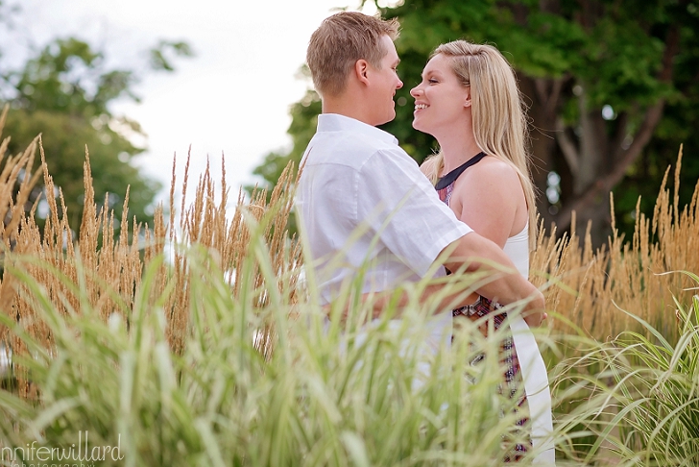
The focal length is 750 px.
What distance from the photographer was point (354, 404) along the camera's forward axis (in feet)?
3.75

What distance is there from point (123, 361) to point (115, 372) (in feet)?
0.49

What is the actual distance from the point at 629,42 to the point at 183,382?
913cm

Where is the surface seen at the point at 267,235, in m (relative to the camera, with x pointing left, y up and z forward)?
(0.26, -0.01, 2.36)

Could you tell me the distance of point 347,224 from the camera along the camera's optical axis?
1787 millimetres

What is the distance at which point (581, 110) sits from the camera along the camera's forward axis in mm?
11144

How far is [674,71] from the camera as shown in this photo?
11210 mm

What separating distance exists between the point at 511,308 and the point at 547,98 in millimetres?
9074

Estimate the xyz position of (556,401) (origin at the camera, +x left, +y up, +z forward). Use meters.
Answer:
(-0.39, -0.32, 1.42)

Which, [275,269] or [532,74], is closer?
[275,269]

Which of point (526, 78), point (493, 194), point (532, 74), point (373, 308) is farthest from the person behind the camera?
point (526, 78)

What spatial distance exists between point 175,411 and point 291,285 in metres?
1.13

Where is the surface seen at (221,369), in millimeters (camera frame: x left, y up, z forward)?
(198, -210, 1162)

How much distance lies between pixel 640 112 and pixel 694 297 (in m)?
9.52

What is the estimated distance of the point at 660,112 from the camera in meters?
10.2

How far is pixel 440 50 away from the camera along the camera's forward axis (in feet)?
7.79

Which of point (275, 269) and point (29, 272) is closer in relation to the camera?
point (29, 272)

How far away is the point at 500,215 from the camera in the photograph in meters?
2.00

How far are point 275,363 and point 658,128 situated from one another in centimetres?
1145

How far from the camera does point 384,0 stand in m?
9.17

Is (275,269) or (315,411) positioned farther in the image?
(275,269)

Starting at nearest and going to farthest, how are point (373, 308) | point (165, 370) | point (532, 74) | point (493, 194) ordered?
1. point (165, 370)
2. point (373, 308)
3. point (493, 194)
4. point (532, 74)

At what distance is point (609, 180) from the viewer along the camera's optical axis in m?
10.2
